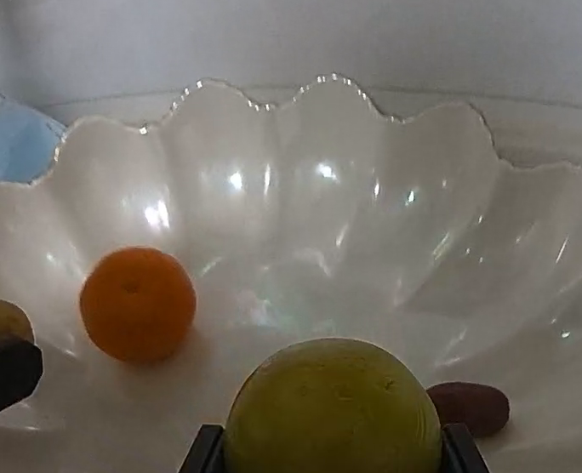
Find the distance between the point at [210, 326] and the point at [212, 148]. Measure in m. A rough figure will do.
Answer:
0.09 meters
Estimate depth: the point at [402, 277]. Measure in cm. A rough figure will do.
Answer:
22 centimeters
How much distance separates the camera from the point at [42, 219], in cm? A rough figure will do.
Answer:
23 centimeters
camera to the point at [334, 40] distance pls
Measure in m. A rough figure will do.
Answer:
0.25 meters
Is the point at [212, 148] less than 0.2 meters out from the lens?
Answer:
Nope
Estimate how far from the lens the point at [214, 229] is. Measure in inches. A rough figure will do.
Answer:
10 inches
